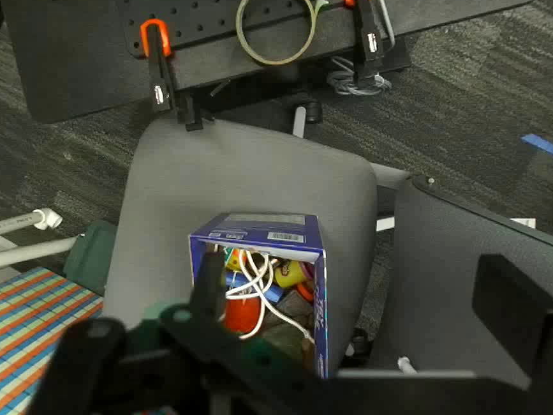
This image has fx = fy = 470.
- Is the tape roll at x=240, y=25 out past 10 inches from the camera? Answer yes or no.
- Yes
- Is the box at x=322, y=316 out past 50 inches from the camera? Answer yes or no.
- No
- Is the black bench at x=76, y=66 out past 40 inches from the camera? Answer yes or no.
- No
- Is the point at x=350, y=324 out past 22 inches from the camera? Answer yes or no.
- Yes
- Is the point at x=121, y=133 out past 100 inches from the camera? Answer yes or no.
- No
